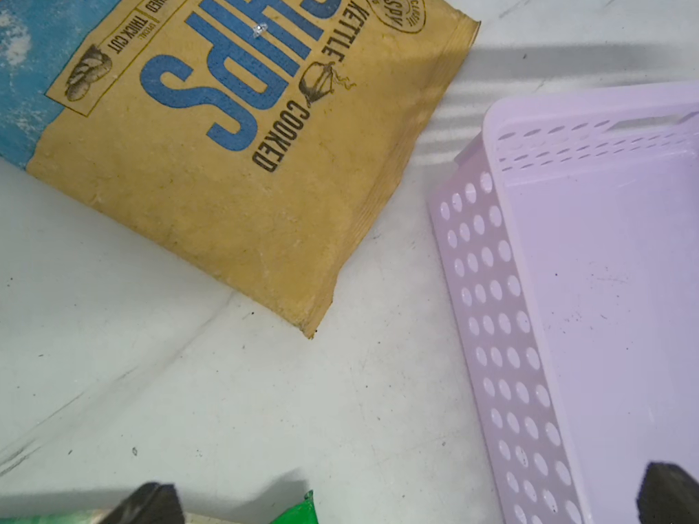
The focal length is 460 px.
**Estimate how much forward motion is left before the fingertips draw level with the lilac basket at <684, 321>. Use mm. Roughly is fine.**
183

**How far to the left or right of where the gripper is pointing is the lilac basket at <684, 321>? Use mm. Roughly is fine. Positive means right.**
+196

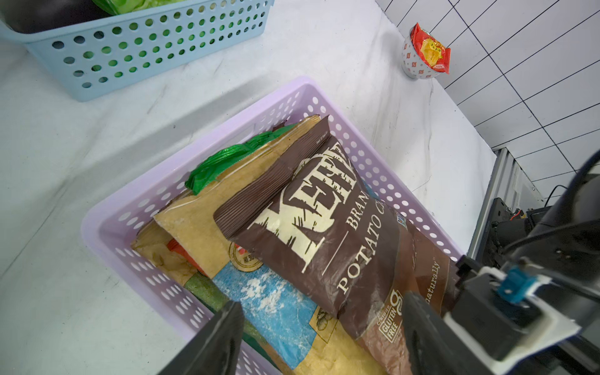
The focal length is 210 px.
**Estimate how much forward motion is left before the fingertips draw level with the light blue basket at <101, 55>. Use mm. Roughly is fine.**
169

**How far to the left or right of where the gripper is pointing is the light blue basket at <101, 55>? Use mm. Roughly is fine. Count right as positive.**
-199

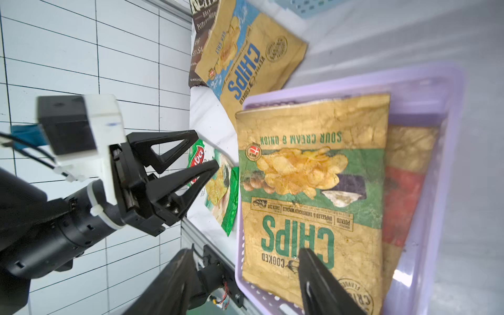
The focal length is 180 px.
**Estimate how much forward motion is left before the fingertips draw level with the green-label CHIPS bag at <310, 148>. Use mm. Roughly is fine.**
136

**How far to the left or right of where the gripper is pointing is the green-label CHIPS bag at <310, 148>? Use mm. Roughly is fine. Use signs: + is right.**
+79

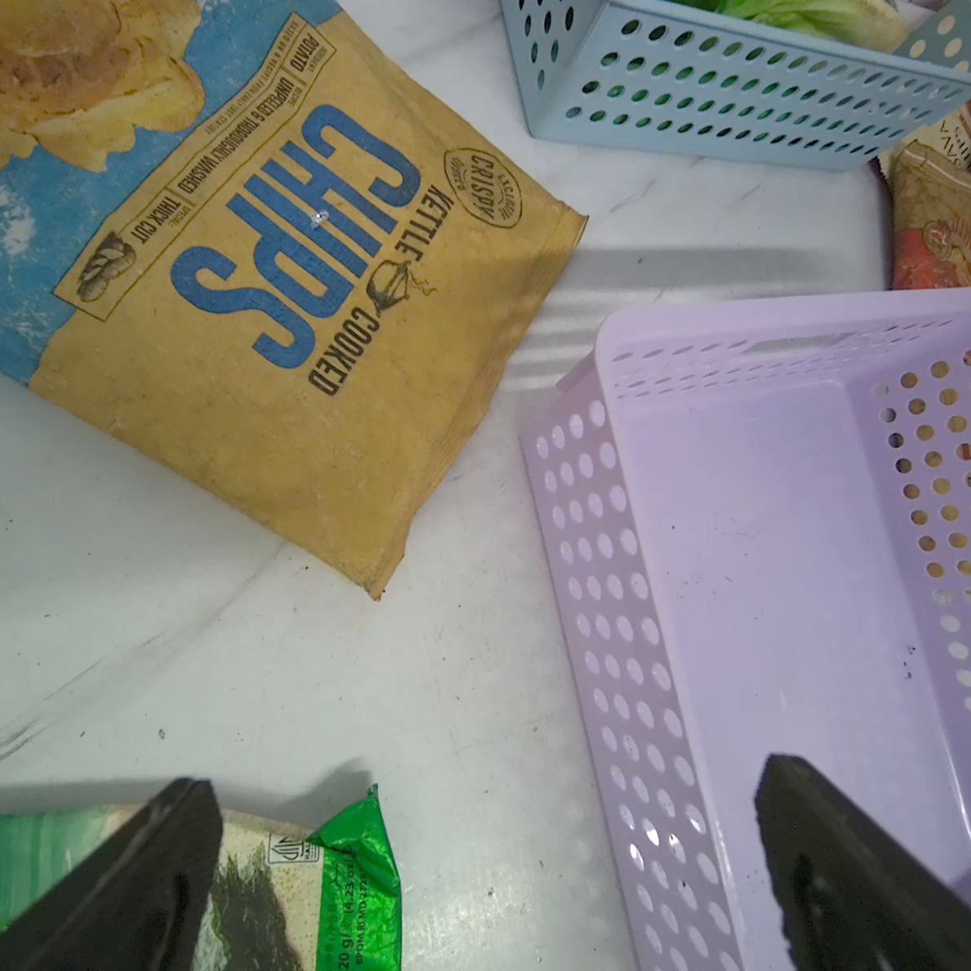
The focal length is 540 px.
**Estimate how much forward motion is left before the fingertips draw level with the blue basket at <653, 75>. Use mm. Roughly is fine.**
252

**How far to the left or right of where the gripper is pointing is the blue basket at <653, 75>? Use mm. Roughly is fine. Use signs: + is right.**
+94

